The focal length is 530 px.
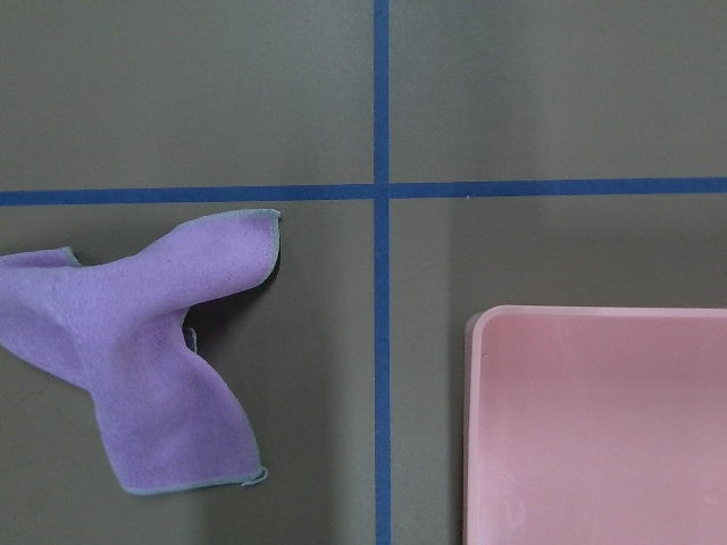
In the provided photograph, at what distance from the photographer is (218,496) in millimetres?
354

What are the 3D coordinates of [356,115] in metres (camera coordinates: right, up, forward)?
(-0.006, 0.104, 0.352)

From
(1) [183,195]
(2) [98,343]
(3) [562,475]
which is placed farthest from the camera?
(1) [183,195]

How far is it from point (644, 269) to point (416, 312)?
0.490ft

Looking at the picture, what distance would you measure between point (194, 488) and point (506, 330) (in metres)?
0.23

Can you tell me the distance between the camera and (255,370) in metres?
0.35

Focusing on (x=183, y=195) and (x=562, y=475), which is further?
(x=183, y=195)

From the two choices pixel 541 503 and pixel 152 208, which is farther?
pixel 152 208

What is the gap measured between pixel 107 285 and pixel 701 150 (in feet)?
1.22

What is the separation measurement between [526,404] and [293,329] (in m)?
0.16

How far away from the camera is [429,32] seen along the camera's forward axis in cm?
35.0

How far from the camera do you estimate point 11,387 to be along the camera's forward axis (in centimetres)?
36.5

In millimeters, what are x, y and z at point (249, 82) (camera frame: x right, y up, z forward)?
(-78, 128, 357)

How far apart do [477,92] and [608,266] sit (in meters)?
0.14

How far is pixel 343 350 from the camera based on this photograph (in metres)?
0.35

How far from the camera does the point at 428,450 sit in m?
0.34

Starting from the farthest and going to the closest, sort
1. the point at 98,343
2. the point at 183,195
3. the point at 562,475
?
the point at 183,195 > the point at 562,475 > the point at 98,343

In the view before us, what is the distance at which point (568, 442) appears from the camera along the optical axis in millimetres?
336

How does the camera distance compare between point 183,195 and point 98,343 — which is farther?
point 183,195

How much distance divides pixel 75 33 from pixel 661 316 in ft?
1.33

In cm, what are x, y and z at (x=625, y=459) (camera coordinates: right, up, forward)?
(16.5, -12.0, 33.3)

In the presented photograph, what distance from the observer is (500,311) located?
0.24 metres

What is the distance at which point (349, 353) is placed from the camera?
13.77 inches
